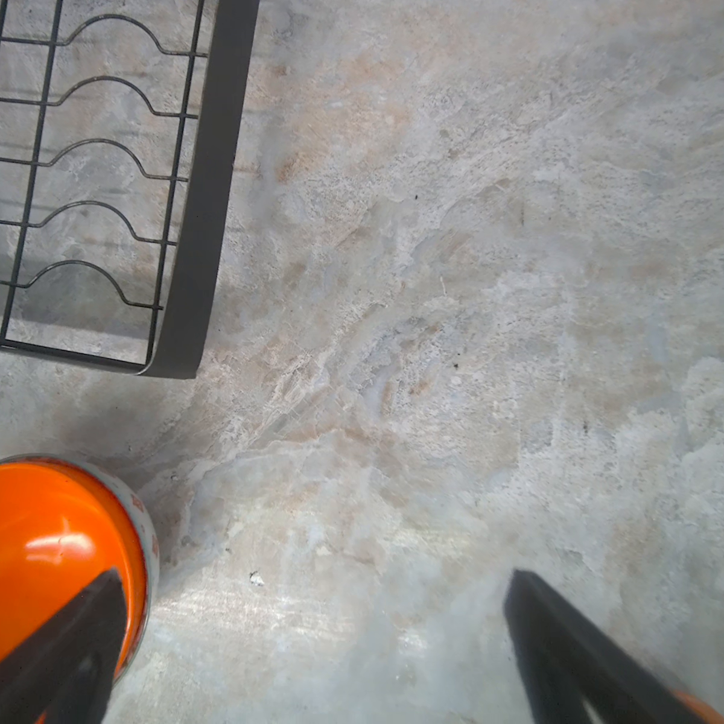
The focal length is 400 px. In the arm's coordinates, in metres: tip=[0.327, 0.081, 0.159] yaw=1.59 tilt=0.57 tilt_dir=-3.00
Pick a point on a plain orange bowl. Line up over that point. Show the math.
Plain orange bowl: pixel (7, 565)
Spot straight below the gripper: (334, 479)
Gap right in the picture ≈ -0.173 m
Gap up in the picture ≈ -0.038 m
Picture right, in the arm's axes = (cos(yaw), sin(yaw)) = (cos(1.59), sin(1.59)) = (-0.019, 1.000)
Picture up, in the arm's axes = (-sin(yaw), cos(yaw)) = (-1.000, -0.019)
Move = gap right * picture right + gap up * picture up = -0.173 * (-0.019, 1.000) + (-0.038) * (-1.000, -0.019) = (0.041, -0.172) m
Target = tip + move = (0.327, 0.081) + (0.041, -0.172) = (0.368, -0.091) m
Distance to move = sqrt(0.041^2 + (-0.172)^2) = 0.177 m
Already lined up (within 0.02 m)? 0.177 >= 0.02, so no
